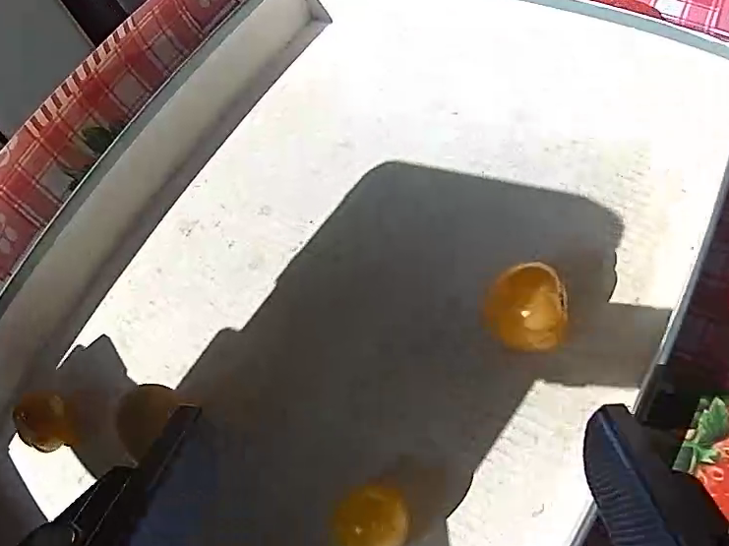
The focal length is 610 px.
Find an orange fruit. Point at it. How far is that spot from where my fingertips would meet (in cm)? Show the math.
Where the fingertips would meet: at (403, 425), depth ≈ 12.9 cm
Orange fruit: at (525, 303), depth ≈ 15.5 cm
Ahead = object depth - fingertip depth = 15.5 - 12.9 = 2.6 cm
Right of the fingertips ≈ 3.2 cm
Down from the fingertips ≈ -2.5 cm
Straight-line distance = √(ahead² + right² + down²) = √(2.6² + 3.2² + (-2.5)²) = 4.8 cm
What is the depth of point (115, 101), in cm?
24.3
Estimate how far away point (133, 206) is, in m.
0.234
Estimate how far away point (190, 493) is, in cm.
9.5
